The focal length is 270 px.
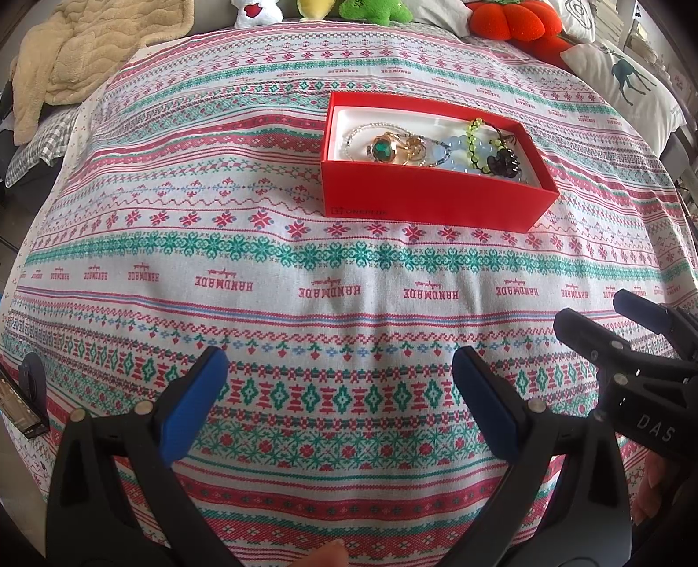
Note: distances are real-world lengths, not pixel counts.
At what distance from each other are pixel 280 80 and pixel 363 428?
1.164ft

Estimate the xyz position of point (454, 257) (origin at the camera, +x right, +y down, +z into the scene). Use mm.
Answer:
(77, -18, 186)

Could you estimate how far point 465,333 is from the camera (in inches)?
6.56

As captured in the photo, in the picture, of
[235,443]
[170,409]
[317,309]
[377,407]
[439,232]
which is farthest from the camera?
[439,232]

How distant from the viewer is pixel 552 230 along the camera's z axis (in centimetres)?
20.1

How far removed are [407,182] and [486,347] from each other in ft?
0.397

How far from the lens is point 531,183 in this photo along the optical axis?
0.174 meters

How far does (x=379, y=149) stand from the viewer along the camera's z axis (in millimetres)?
166

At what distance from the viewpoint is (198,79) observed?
275mm

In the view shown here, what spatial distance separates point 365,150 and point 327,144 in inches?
1.21

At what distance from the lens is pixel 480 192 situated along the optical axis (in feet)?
0.533

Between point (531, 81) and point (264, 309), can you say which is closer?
point (264, 309)

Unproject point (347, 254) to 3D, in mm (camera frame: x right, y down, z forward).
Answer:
(-1, -20, 182)

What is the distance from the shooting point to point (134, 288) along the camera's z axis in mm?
157

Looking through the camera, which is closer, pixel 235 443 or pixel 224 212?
pixel 235 443

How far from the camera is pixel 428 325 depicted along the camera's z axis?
16.6cm

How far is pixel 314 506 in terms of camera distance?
11.0 cm

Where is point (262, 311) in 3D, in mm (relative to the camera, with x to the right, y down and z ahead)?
(-54, 17, 162)

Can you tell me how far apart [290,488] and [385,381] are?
0.276 feet

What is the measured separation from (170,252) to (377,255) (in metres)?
0.147

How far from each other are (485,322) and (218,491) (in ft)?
0.658

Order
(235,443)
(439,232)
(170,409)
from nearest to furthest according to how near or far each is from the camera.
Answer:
(170,409), (235,443), (439,232)

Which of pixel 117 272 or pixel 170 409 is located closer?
pixel 170 409
